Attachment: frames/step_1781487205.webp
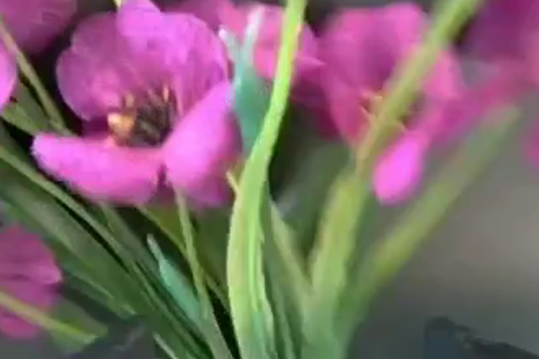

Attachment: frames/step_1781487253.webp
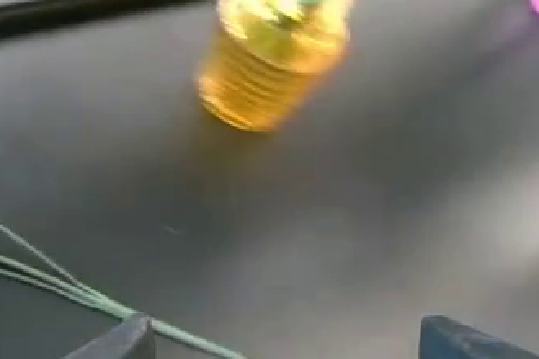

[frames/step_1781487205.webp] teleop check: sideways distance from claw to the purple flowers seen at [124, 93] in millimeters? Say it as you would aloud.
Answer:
Left by thirty-two millimetres.
